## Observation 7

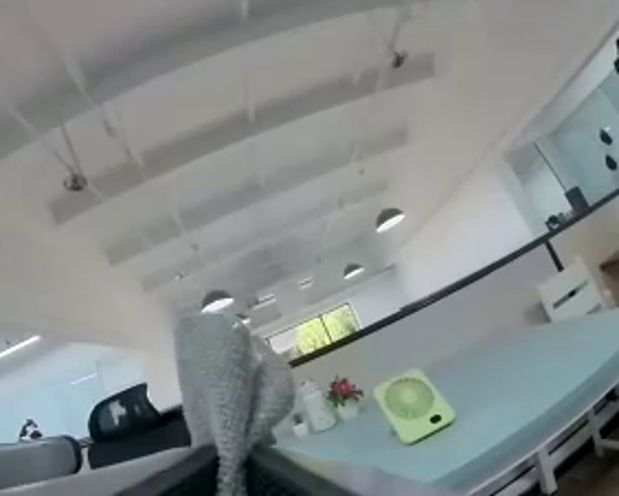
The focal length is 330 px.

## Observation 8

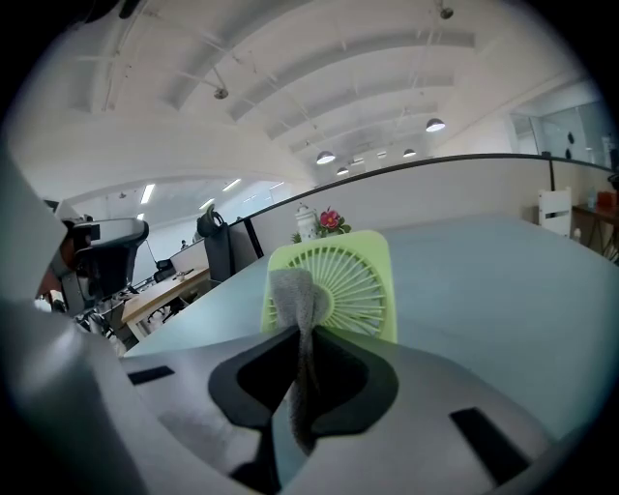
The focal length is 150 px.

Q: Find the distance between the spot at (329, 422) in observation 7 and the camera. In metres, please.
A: 1.02 m.
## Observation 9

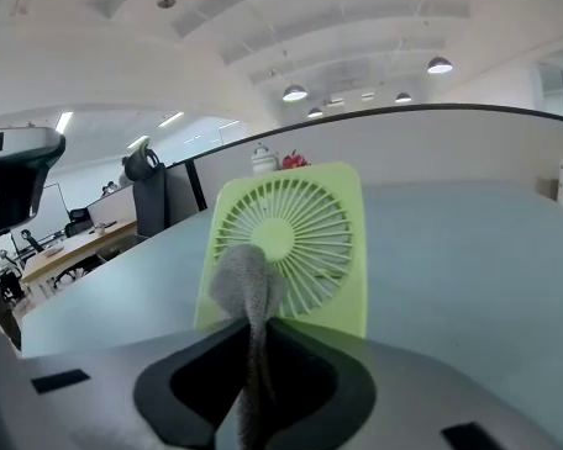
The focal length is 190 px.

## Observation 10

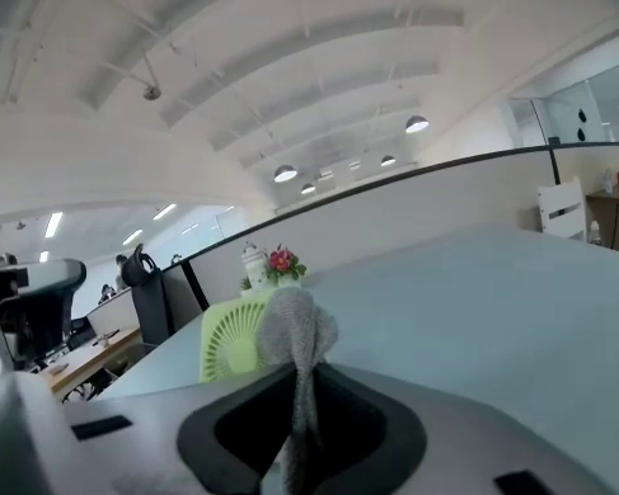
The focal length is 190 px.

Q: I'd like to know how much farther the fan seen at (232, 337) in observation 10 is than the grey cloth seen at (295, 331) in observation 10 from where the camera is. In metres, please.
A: 0.08 m.
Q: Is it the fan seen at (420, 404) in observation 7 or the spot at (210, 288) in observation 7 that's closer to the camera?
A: The fan seen at (420, 404) in observation 7.
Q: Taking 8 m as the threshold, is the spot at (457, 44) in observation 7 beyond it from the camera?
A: No.
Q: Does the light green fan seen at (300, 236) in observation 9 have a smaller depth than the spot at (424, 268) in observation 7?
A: Yes.
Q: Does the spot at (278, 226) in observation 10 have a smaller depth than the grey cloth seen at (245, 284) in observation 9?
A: No.
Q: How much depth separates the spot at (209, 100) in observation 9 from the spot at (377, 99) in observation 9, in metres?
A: 1.40 m.
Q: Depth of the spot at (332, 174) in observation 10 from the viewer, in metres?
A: 5.95 m.
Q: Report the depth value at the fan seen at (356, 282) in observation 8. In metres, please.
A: 0.12 m.
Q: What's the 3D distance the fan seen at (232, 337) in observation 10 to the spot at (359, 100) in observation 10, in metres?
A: 5.18 m.
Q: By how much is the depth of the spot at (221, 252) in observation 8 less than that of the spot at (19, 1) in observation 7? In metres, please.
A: 0.58 m.
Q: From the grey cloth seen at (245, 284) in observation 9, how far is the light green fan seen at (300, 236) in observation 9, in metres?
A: 0.05 m.
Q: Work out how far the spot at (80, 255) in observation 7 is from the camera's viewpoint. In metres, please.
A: 3.73 m.
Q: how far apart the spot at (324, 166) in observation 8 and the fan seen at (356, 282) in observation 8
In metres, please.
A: 6.50 m.
